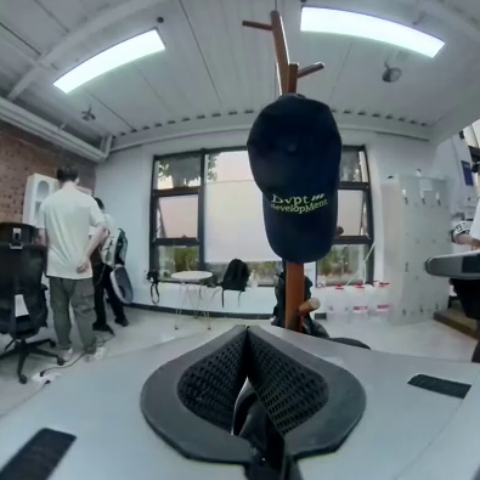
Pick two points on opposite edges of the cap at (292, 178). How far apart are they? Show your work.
True span: about 12.8 cm
Edges: (254, 178), (339, 178)
Apparent span = 339 - 254 = 85 px
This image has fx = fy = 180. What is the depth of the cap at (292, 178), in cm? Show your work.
Depth = focal length * true span / apparent span = 180 * 12.8 / 85 = 27.1 cm
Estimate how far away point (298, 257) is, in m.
0.297
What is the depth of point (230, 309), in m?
2.350
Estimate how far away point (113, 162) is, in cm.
275.3
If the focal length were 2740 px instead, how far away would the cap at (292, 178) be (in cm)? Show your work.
Depth = focal length * true span / apparent span = 2740 * 12.8 / 85 = 412.6 cm
